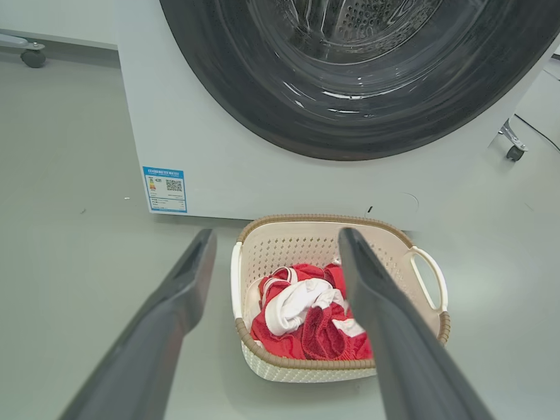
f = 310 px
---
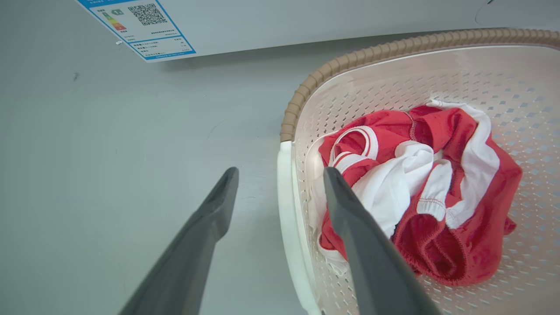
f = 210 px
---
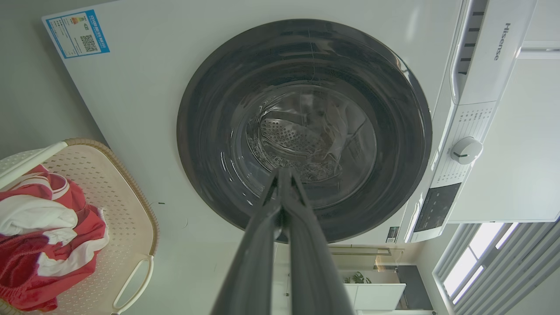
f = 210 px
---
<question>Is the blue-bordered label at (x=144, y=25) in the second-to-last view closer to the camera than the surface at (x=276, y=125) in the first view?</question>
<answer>yes</answer>
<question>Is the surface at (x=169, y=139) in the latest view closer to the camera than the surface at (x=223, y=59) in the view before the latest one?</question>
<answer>no</answer>
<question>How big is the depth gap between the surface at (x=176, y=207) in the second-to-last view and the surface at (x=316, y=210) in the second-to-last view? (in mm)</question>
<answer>56 mm</answer>
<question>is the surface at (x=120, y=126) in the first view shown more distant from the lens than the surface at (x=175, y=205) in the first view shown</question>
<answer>yes</answer>
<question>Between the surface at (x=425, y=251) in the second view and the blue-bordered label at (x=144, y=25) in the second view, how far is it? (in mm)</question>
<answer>379 mm</answer>
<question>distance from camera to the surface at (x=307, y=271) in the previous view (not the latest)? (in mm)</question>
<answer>131 mm</answer>
